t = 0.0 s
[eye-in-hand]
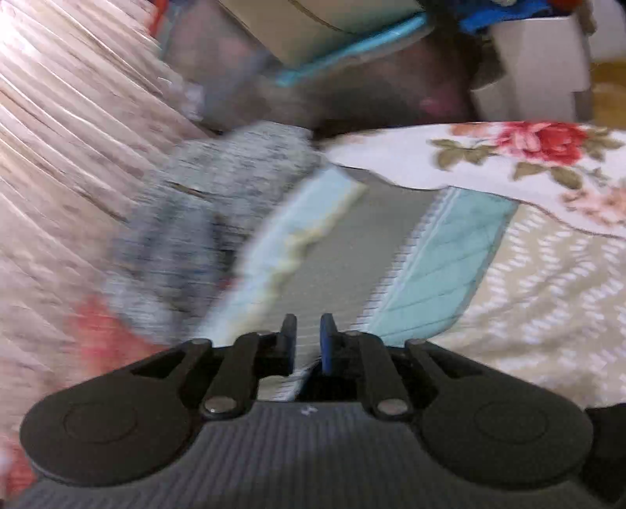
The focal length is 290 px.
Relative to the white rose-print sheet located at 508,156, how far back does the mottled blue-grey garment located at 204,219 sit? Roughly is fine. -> approx. 317 millimeters
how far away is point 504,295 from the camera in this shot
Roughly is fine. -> approx. 192 millimeters
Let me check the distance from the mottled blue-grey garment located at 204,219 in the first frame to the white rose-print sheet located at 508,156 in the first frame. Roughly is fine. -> approx. 535 millimeters
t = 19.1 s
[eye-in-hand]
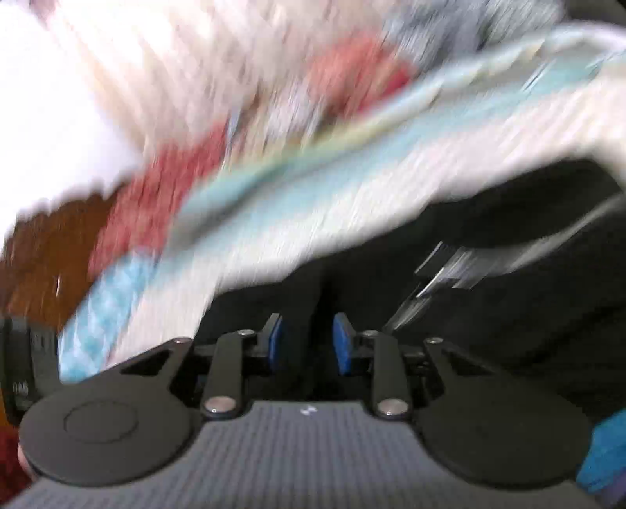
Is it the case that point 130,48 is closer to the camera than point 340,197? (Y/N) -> N
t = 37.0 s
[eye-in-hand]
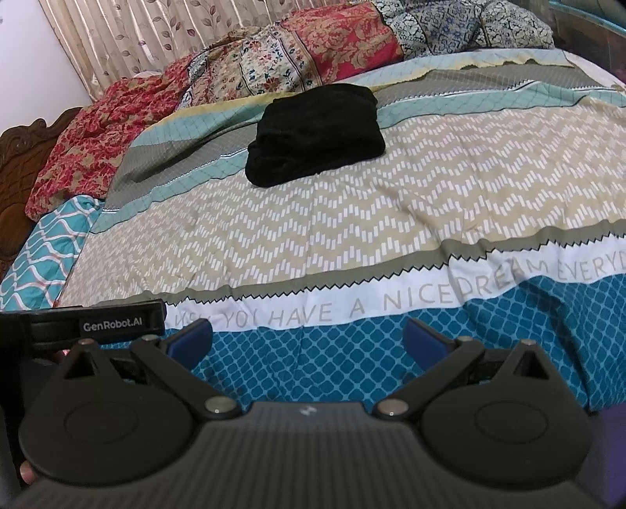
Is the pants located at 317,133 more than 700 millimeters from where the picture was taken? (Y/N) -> N
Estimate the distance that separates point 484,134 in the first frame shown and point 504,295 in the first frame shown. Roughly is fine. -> approx. 213 millimeters
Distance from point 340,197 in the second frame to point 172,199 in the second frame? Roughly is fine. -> approx. 811 millimeters
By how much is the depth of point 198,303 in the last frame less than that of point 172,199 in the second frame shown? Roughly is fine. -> 665 millimeters
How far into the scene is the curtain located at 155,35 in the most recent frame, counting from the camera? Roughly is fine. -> approx. 954 millimeters
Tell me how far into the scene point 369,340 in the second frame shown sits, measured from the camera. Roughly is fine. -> approx. 91 millimeters
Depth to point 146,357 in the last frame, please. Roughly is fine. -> approx. 67 millimeters
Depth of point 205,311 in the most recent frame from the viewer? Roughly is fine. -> approx. 312 millimeters
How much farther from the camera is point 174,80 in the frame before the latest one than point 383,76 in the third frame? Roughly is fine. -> 662 millimeters
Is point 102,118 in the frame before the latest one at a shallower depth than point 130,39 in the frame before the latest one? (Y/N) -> N
